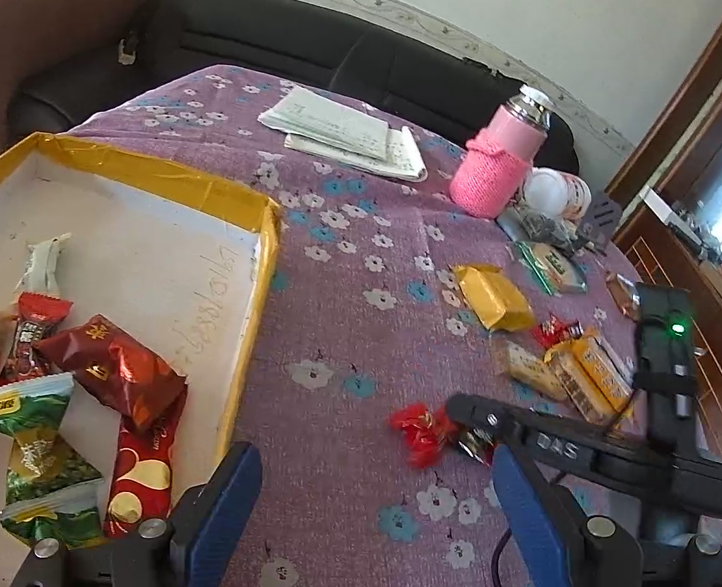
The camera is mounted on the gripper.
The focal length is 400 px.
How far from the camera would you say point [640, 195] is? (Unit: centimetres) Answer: 120.8 centimetres, roughly.
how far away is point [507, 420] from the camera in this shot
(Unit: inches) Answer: It's 6.7 inches away.
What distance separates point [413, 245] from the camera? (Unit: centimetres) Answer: About 37.8 centimetres from the camera.
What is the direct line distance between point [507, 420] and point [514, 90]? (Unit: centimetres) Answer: It comes to 160.9 centimetres.
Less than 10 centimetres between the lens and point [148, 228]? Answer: Nope.
